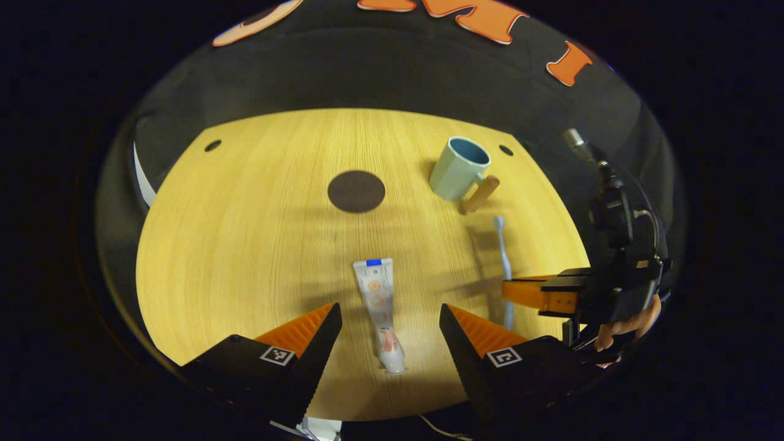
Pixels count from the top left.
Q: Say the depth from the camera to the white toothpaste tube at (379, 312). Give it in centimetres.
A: About 21 cm.
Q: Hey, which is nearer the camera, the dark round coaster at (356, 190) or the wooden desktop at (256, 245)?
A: The wooden desktop.
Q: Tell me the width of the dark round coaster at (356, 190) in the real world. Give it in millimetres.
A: About 96 mm.
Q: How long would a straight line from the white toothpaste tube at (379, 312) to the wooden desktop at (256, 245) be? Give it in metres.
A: About 0.20 m.
